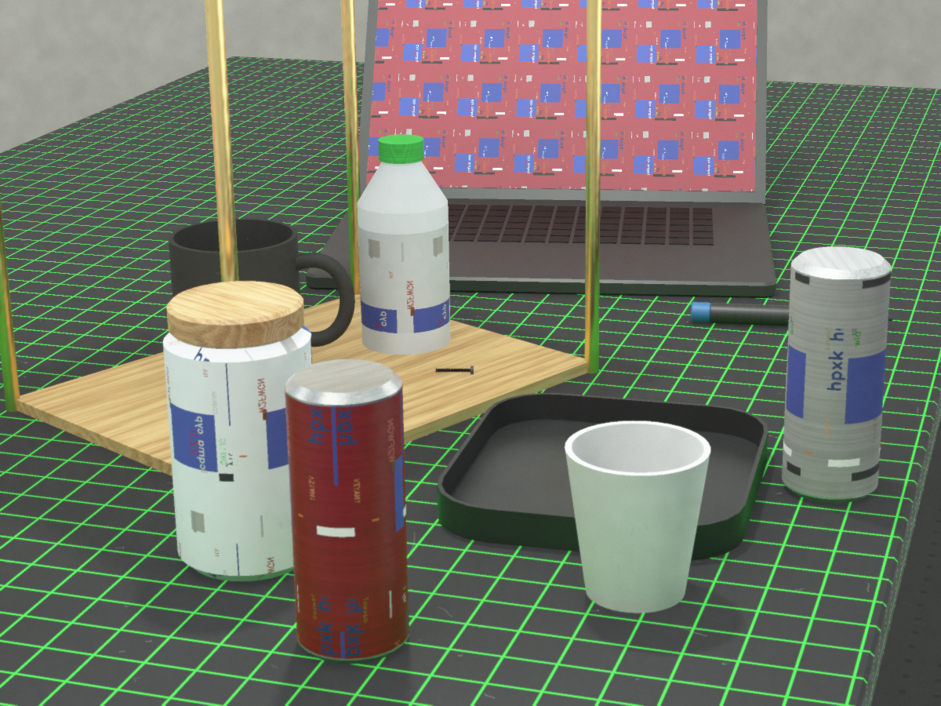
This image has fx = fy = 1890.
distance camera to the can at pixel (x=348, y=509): 847 millimeters
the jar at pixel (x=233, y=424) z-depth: 926 millimeters
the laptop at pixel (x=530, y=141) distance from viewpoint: 1646 millimeters
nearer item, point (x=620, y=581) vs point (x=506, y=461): point (x=620, y=581)
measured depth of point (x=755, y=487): 1042 millimeters
